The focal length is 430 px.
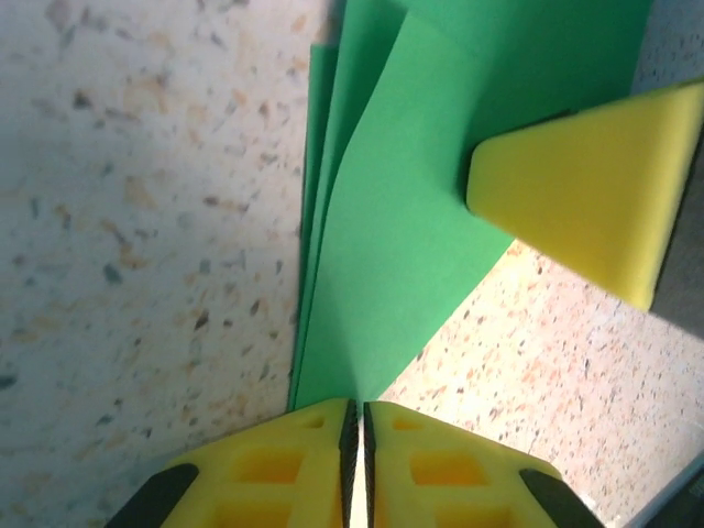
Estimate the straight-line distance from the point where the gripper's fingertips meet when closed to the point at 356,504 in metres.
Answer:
0.03

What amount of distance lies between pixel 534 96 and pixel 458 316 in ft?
0.18

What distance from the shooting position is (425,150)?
8.4 cm

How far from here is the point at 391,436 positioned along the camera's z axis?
72 mm

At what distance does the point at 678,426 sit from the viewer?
244 millimetres

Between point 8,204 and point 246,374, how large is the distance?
4.4 centimetres

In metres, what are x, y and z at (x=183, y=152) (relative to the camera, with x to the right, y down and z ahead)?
(-0.024, -0.016, 0.062)

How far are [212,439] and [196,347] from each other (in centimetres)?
1.9

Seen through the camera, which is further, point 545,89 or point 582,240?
point 545,89

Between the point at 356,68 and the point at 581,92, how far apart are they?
2.73 inches

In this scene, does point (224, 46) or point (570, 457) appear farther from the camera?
point (570, 457)

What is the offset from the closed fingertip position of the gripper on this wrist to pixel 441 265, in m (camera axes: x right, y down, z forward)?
(0.019, -0.034, 0.003)

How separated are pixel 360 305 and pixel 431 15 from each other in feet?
0.18

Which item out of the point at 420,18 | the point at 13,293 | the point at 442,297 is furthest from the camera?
the point at 442,297

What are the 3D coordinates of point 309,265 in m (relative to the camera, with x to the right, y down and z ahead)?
(-0.008, 0.000, 0.078)

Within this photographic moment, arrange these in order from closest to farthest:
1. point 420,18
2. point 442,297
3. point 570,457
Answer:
point 420,18
point 442,297
point 570,457

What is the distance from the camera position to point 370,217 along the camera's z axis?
0.269 feet

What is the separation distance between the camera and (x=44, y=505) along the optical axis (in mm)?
64

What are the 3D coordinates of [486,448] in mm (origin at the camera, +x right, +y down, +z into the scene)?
(22, 30, 68)

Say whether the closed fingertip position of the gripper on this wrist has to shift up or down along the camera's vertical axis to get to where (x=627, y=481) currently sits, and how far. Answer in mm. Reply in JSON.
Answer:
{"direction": "down", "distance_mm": 78}

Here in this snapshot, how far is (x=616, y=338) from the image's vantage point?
164 millimetres

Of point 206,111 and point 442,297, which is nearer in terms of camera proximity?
point 206,111

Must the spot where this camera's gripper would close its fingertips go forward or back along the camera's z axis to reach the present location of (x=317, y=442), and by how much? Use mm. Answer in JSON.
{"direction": "back", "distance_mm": 23}

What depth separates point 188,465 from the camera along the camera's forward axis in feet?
0.21

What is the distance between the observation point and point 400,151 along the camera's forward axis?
0.268 ft

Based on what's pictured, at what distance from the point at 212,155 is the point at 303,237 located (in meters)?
0.02

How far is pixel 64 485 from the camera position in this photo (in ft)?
0.21
